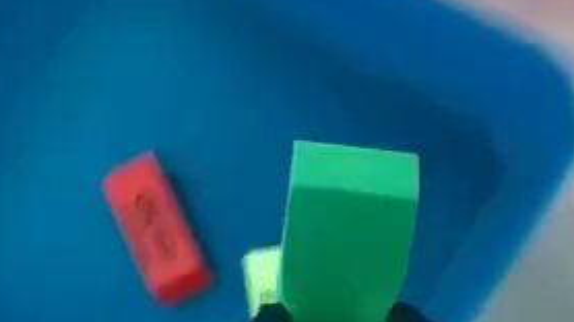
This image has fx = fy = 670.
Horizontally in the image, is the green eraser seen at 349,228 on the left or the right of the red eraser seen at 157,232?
Right
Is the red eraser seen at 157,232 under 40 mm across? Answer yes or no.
Yes
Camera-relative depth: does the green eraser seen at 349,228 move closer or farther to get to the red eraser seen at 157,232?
Farther
